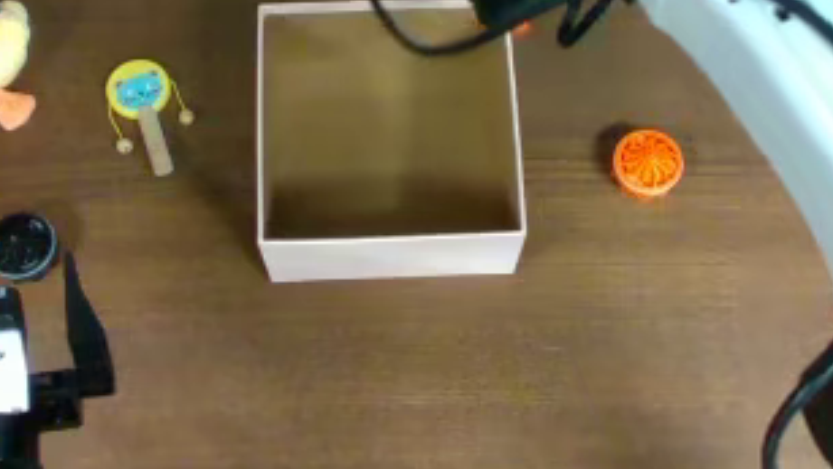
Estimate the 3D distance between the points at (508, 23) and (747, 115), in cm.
20.8
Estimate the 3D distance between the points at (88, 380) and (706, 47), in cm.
42.5
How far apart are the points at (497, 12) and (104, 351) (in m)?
0.305
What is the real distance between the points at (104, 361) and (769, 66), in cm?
42.7
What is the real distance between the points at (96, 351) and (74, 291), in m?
0.041
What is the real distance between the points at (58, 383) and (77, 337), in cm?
2.9
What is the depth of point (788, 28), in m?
0.507
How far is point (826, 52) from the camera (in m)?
0.502
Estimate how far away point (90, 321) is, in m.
0.725
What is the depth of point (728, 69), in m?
0.534
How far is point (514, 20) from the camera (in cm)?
71.9
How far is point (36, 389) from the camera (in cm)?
69.7
